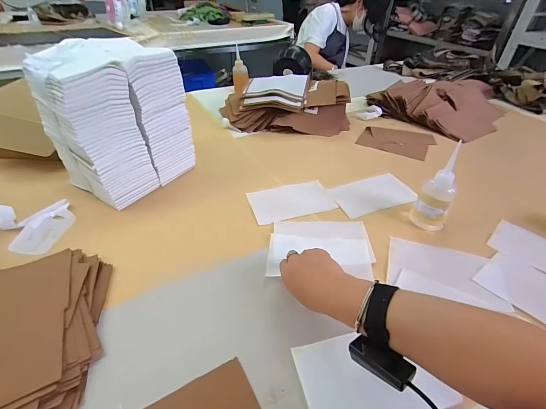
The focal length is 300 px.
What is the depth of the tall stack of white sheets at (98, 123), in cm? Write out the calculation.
Edges: (64, 39), (125, 208)
Physical span ≈ 38.0 cm
Apparent span = √((125 − 64)² + (208 − 39)²) = 180 px
Distance = focal length × physical span ÷ apparent span = 300 × 38.0 ÷ 180 = 63.3 cm
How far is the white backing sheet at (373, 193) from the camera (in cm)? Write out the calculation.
Edges: (329, 190), (417, 195)
Physical span ≈ 19.5 cm
Apparent span = √((417 − 329)² + (195 − 190)²) = 88 px
Distance = focal length × physical span ÷ apparent span = 300 × 19.5 ÷ 88 = 66.5 cm
